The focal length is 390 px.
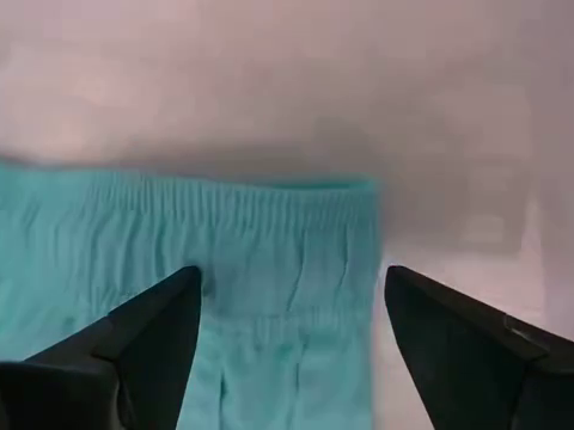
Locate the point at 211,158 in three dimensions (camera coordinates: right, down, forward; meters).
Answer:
(-0.027, -0.020, 0.137)

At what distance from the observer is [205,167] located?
0.14 meters

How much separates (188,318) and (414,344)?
54 mm

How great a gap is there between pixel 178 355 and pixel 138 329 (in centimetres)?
2.1

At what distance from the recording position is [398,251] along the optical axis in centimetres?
13.6

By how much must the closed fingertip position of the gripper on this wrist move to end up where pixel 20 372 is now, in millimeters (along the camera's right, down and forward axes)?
(-28, -4, -73)

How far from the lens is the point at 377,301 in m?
0.14

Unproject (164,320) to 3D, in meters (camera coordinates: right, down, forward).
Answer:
(-0.025, 0.021, 0.076)

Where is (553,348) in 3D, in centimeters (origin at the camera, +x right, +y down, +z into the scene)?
(4.3, 2.1, 6.5)

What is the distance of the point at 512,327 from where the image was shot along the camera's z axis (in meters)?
0.07

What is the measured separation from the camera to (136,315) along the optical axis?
2.87 inches

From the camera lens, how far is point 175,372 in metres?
0.08

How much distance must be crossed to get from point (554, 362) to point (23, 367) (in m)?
0.07

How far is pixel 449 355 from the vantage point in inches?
3.10

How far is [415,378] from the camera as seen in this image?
0.305ft

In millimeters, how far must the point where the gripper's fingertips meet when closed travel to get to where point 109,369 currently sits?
61

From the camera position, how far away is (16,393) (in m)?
0.04

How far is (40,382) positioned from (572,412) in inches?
2.59

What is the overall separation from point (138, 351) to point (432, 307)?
0.06 metres
